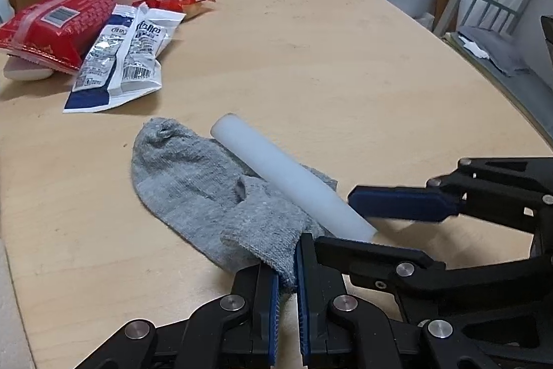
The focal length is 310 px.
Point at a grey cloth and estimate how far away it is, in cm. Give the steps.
Location: (205, 193)
Edges: (190, 243), (249, 168)
Apparent size = sqrt((249 - 190)^2 + (243 - 168)^2) = 95 px
Real size ≈ 4.8 cm
Depth = focal length * real size / apparent size = 310 * 4.8 / 95 = 15.7 cm
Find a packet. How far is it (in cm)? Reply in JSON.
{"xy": [122, 68], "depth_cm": 18.8}
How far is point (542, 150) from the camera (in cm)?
29.5
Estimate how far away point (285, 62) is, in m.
0.261
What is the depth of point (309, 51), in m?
0.284
